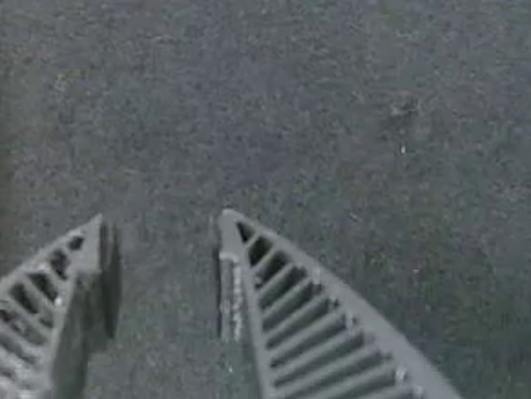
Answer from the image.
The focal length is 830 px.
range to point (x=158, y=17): 0.27 metres
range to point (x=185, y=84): 0.25 metres
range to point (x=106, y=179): 0.24 metres
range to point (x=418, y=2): 0.27 metres
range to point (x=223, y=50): 0.26 metres
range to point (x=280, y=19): 0.27 metres
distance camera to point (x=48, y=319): 0.11 metres
